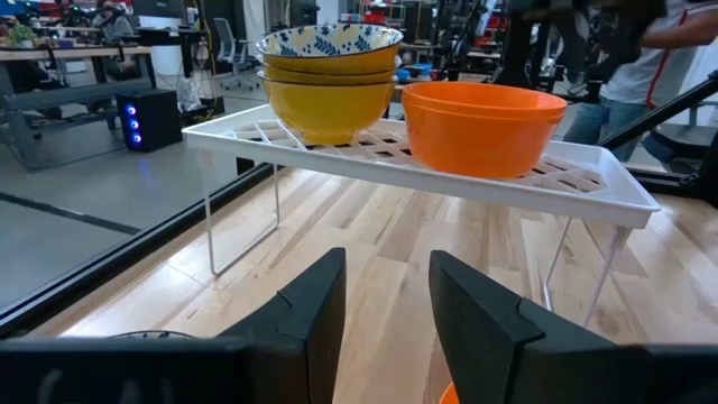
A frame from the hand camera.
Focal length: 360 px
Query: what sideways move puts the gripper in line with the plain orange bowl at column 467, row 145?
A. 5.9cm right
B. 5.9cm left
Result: A. 5.9cm right
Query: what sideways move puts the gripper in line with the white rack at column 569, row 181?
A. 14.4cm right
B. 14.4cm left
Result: A. 14.4cm right
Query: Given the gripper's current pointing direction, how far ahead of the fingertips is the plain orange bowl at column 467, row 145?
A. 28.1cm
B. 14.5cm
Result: B. 14.5cm
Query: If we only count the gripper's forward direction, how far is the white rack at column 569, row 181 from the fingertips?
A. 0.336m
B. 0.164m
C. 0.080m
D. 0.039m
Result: B. 0.164m
